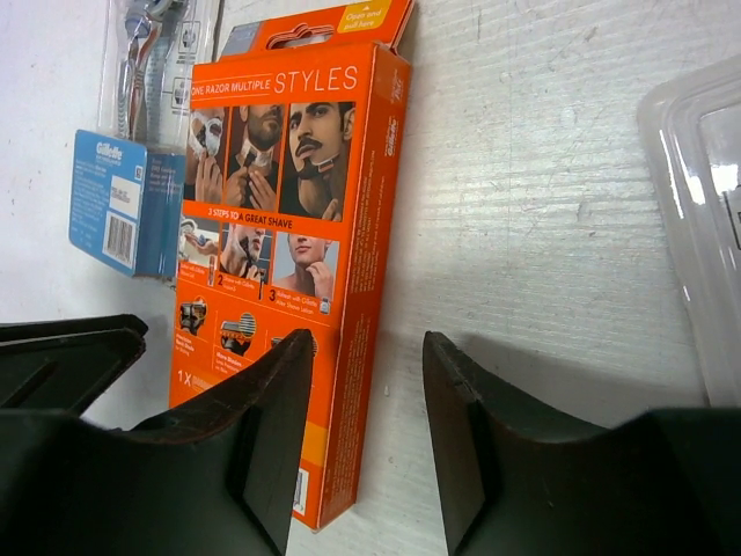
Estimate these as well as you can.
Please report the left/right offset of the orange box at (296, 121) from the gripper. Reply in plain English.
=> Looks like 2.3 cm left.
Along the approach axis only, how far from the fingertips to the orange box? Reply in plain English.
=> 6.6 cm ahead.
